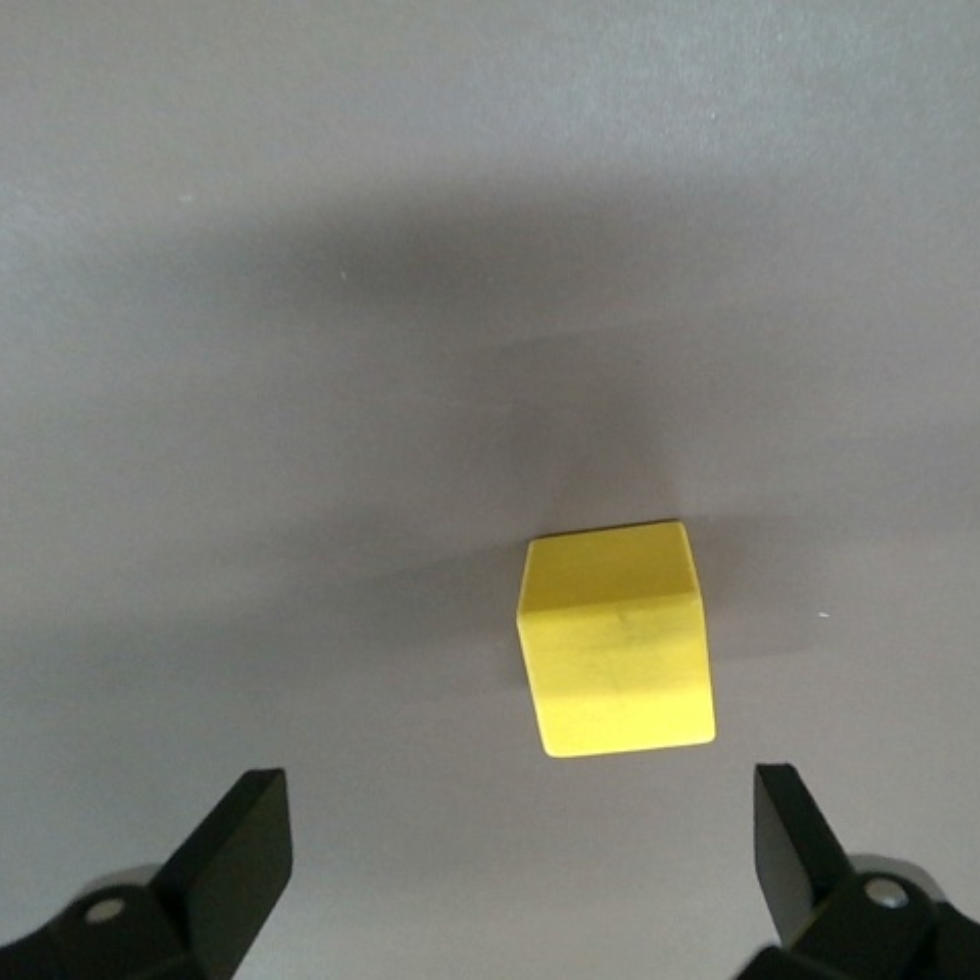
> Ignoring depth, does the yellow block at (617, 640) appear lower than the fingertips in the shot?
No
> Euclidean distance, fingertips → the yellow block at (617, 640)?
About 5.1 centimeters
